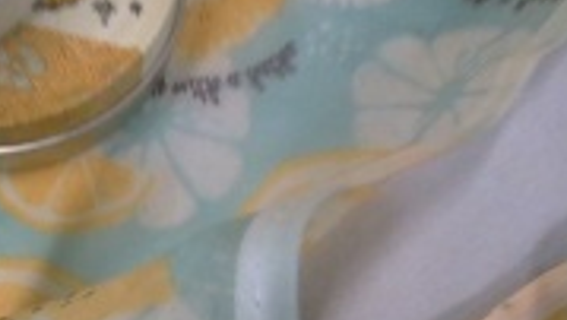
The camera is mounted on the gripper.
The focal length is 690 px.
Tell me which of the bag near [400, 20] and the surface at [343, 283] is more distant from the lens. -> bag near [400, 20]
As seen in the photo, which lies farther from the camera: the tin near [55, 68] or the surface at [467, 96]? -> surface at [467, 96]
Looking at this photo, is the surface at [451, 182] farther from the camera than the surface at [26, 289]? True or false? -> true
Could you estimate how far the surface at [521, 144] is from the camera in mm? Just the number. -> 153
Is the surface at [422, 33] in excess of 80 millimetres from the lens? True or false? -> true
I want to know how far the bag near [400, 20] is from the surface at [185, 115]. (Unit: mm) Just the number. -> 54
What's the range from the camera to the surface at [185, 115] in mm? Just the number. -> 141
